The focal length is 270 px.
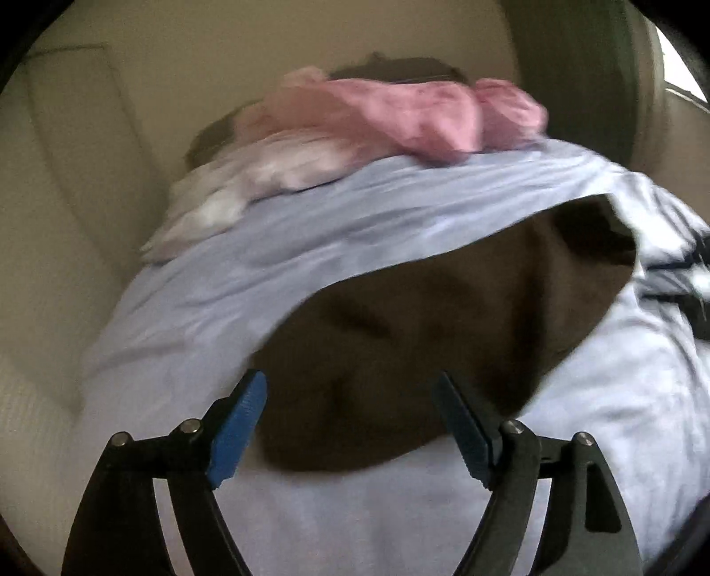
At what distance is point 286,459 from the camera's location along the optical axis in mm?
225

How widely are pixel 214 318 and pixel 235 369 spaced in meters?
0.13

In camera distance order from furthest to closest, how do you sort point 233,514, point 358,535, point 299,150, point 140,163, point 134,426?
point 140,163, point 299,150, point 134,426, point 233,514, point 358,535

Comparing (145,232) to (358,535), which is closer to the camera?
(358,535)

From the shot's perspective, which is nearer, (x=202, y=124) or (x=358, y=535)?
(x=358, y=535)

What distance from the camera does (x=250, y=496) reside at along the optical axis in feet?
0.72

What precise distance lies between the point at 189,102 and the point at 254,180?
1.61 meters

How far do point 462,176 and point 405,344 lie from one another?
1.295 feet

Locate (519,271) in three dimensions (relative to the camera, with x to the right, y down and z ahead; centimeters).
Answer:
(18.6, -3.3, 26.0)

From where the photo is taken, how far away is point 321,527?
7.34 inches

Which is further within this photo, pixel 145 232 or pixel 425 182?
pixel 145 232

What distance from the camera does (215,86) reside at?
4.212ft

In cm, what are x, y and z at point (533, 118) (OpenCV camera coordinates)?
(55.5, -56.0, 55.3)

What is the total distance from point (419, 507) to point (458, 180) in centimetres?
51.5

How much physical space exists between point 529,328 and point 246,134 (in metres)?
1.17

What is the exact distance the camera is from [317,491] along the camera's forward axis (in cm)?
21.3

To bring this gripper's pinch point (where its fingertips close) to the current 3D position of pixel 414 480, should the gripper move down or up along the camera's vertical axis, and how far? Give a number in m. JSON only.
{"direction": "down", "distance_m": 0.125}

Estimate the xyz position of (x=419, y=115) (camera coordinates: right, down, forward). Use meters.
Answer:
(0.172, -0.474, 0.563)

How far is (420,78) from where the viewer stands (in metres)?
1.27

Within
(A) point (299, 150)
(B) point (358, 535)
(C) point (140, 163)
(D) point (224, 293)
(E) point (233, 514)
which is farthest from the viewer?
(C) point (140, 163)

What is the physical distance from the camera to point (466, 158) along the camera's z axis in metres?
0.54

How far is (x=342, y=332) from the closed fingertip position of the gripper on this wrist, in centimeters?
14.5

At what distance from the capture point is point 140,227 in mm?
1373

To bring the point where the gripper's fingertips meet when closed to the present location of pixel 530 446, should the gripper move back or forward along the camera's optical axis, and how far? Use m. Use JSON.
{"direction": "back", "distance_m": 0.072}

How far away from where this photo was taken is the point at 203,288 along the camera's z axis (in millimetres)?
487

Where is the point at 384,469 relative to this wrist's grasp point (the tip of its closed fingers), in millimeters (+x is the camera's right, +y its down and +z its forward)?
(30, 120, 84)

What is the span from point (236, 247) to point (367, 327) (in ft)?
1.30
